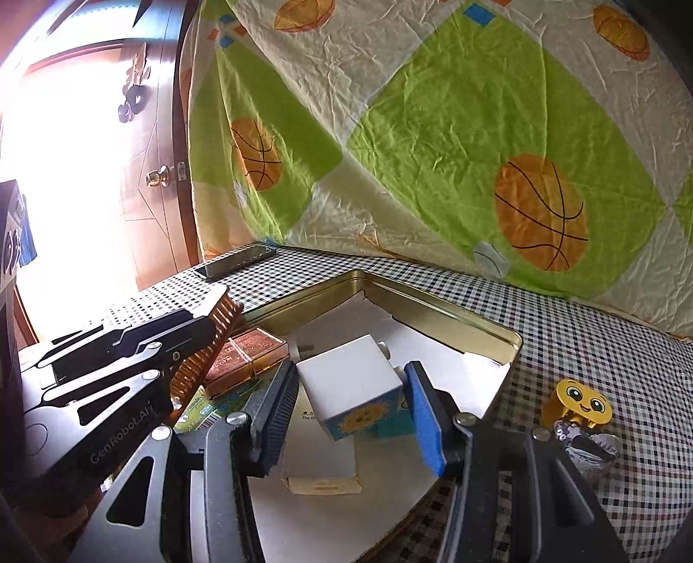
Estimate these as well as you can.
**Question:** I want to know how far the spot at pixel (x=496, y=189) is from the camera. Round it.
**Answer:** 0.30 m

**Question:** Guess how far the spot at pixel (x=254, y=424) is from the lens. Round it.
**Answer:** 0.07 m

**Question:** depth of the spot at pixel (x=351, y=283)
Round it.
**Answer:** 0.30 m

**Question:** So how far away from us is the spot at pixel (x=428, y=277) in this picture? Round it.
**Answer:** 0.40 m

